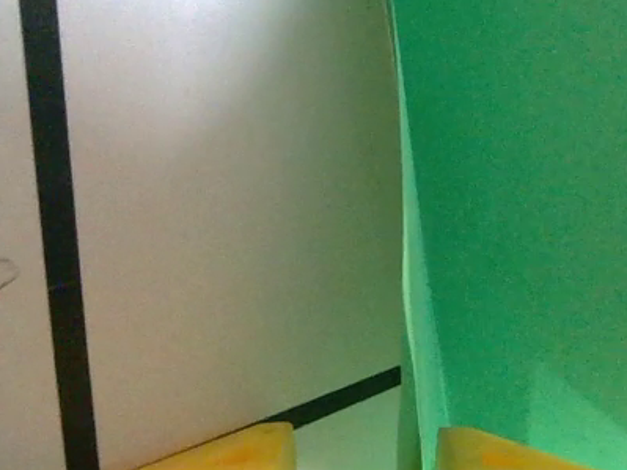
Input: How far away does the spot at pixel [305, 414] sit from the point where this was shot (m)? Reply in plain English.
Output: Roughly 0.102 m from the viewpoint.
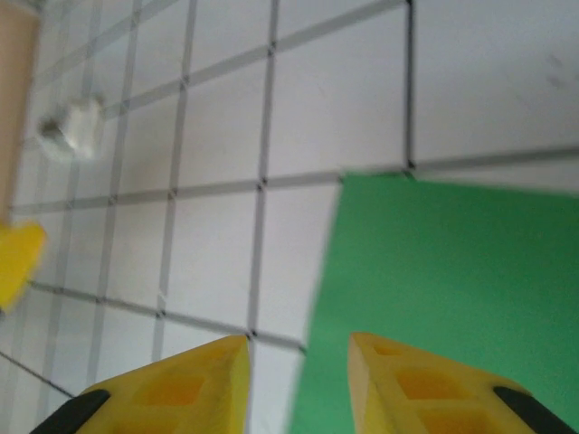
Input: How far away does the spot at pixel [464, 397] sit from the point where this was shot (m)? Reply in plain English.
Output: Roughly 0.060 m from the viewpoint.
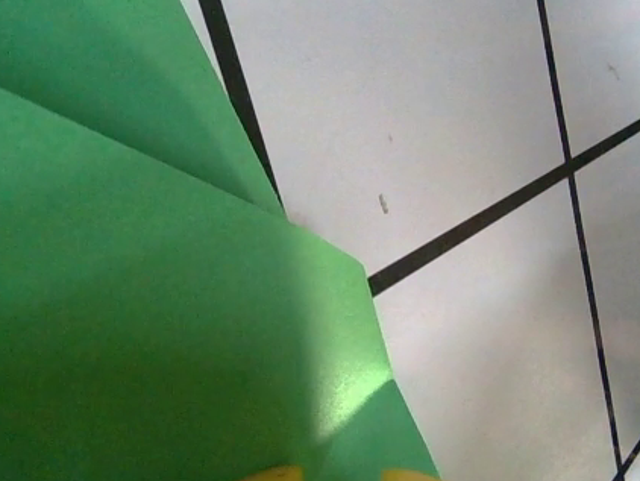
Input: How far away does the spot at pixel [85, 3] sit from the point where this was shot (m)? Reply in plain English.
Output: Roughly 0.076 m from the viewpoint.
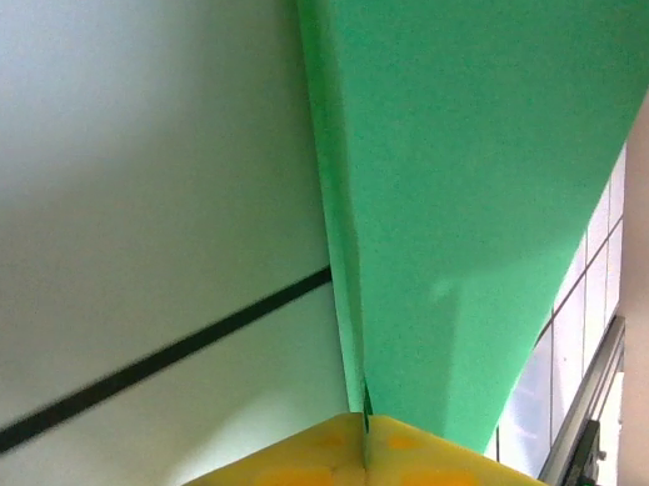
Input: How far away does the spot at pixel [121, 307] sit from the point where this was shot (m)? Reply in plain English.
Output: Roughly 0.082 m from the viewpoint.
